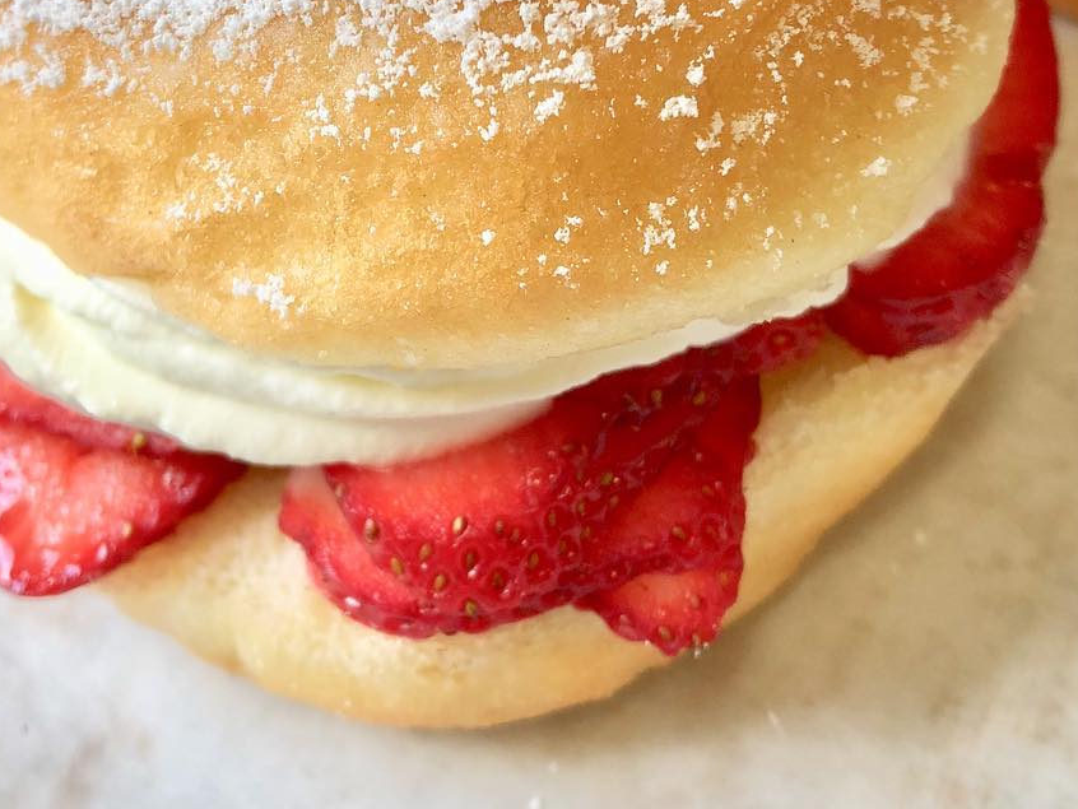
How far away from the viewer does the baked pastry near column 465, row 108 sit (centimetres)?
16.4cm
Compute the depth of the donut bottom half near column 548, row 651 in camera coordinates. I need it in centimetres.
18.8cm
